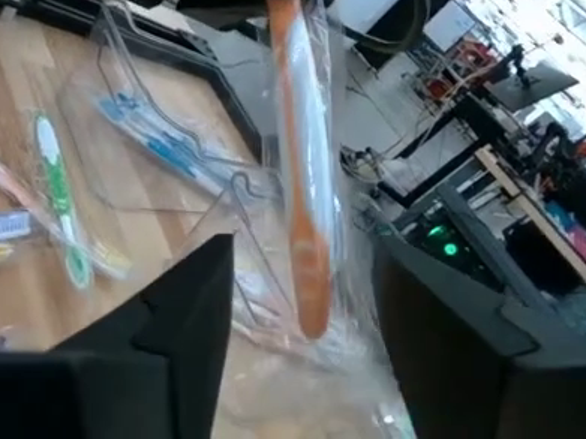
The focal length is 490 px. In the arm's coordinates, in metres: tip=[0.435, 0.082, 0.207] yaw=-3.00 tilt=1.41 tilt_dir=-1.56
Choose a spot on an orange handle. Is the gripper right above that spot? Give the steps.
Orange handle: at (309, 243)
Spot straight below the gripper: below the picture
Gap right in the picture ~ 0.011 m
Gap up in the picture ~ 0.019 m
Picture right, in the arm's axes = (cos(yaw), sin(yaw)) = (cos(-3.00), sin(-3.00)) = (-0.990, -0.141)
Picture up, in the arm's axes = (-sin(yaw), cos(yaw)) = (0.141, -0.990)
Move = gap right * picture right + gap up * picture up = 0.011 * (-0.990, -0.141) + 0.019 * (0.141, -0.990) = (-0.008, -0.020) m
Target = tip + move = (0.435, 0.082) + (-0.008, -0.020) = (0.427, 0.062) m
Length of the move = sqrt((-0.008)**2 + (-0.020)**2) = 0.022 m
Lined up (within 0.02 m)? 0.022 >= 0.02, so no
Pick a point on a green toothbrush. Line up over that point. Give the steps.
Green toothbrush: at (50, 149)
Spot straight below the gripper: below the picture
Gap right in the picture ~ -0.063 m
Gap up in the picture ~ 0.258 m
Picture right, in the arm's axes = (cos(yaw), sin(yaw)) = (cos(-3.00), sin(-3.00)) = (-0.990, -0.141)
Picture up, in the arm's axes = (-sin(yaw), cos(yaw)) = (0.141, -0.990)
Move = gap right * picture right + gap up * picture up = -0.063 * (-0.990, -0.141) + 0.258 * (0.141, -0.990) = (0.099, -0.247) m
Target = tip + move = (0.435, 0.082) + (0.099, -0.247) = (0.534, -0.165) m
Length of the move = sqrt(0.099**2 + (-0.247)**2) = 0.266 m
Lined up already (within 0.02 m)? 0.266 >= 0.02, so no
